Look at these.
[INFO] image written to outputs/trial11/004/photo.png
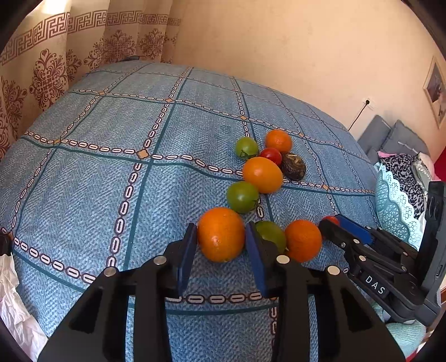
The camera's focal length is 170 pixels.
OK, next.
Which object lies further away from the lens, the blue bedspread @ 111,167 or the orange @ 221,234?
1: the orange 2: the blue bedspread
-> 2
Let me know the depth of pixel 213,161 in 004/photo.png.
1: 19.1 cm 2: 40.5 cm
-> 1
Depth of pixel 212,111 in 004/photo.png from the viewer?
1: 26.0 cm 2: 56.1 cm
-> 1
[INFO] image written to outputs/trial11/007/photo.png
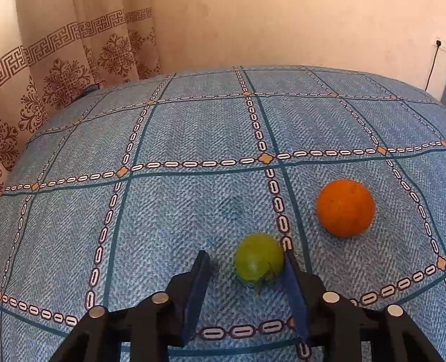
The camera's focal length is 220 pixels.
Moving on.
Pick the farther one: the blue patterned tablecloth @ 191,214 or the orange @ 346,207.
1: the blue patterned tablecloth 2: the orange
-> 1
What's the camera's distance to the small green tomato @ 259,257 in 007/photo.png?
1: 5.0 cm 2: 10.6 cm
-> 2
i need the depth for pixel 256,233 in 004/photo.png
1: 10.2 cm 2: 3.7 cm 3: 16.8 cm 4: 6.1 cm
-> 1
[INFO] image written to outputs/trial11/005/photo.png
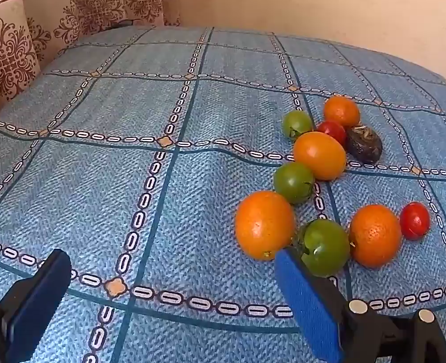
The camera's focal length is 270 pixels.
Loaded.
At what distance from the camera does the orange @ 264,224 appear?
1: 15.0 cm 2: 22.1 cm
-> 1
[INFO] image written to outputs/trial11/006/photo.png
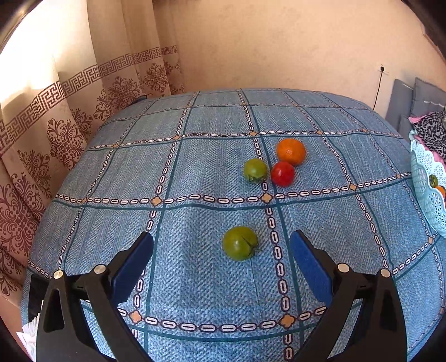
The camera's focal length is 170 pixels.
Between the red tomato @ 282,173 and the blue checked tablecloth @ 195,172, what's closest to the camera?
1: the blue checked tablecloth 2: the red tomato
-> 2
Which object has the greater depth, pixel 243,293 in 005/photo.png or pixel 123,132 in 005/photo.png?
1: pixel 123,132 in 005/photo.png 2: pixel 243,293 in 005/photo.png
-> 1
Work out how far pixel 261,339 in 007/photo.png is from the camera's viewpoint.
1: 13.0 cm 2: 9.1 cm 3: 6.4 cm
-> 2
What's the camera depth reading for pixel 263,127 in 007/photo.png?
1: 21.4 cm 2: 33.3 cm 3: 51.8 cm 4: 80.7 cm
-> 1
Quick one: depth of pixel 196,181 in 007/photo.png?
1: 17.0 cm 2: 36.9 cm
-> 1
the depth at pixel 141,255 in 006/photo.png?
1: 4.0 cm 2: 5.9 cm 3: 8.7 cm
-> 3
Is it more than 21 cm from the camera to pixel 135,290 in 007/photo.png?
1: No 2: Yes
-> 1
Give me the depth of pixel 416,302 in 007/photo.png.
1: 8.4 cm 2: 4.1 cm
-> 1
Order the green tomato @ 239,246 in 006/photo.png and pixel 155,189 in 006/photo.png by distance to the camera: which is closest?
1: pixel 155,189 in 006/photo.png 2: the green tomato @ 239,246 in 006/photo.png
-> 2
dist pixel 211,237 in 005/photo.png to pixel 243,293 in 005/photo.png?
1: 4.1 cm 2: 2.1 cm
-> 1
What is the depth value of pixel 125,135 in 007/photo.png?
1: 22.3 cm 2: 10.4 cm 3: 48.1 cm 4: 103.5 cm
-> 1
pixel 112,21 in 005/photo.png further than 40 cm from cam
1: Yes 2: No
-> 1
